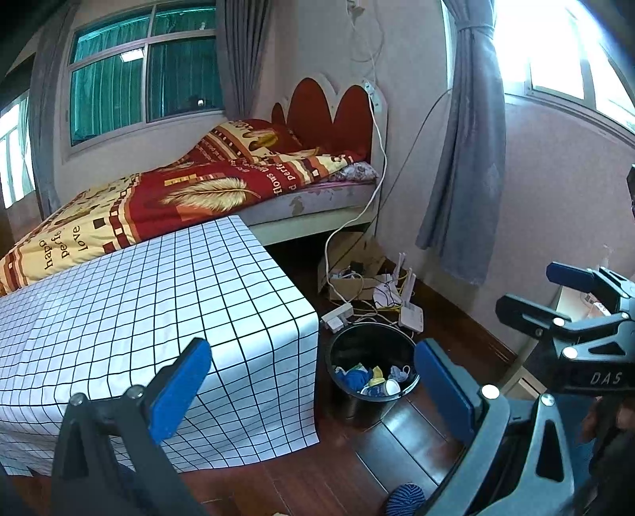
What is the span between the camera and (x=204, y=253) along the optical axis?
551 millimetres

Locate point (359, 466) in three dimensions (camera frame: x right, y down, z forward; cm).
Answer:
(13.2, 53.0, 48.7)

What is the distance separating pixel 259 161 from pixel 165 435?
131.3cm

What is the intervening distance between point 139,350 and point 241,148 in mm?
1453

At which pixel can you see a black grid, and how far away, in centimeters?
(158,301), 40.0 centimeters

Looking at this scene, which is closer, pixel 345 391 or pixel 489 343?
pixel 345 391

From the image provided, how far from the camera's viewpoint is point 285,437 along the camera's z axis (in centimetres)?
52.2

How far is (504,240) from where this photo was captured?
0.654 metres

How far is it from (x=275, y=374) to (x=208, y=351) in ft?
1.030

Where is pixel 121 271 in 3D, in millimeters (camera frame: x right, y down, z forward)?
(-496, 2, 494)

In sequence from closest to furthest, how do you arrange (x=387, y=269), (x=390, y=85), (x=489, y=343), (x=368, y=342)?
(x=368, y=342) → (x=489, y=343) → (x=390, y=85) → (x=387, y=269)

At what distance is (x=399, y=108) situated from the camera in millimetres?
865

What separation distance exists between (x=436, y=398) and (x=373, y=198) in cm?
114.6

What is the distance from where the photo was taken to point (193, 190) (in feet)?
2.446

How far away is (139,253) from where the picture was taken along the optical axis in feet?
1.855

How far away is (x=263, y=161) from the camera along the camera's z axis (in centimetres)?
115.2

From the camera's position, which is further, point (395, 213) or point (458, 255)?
point (395, 213)

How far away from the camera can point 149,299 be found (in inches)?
15.94
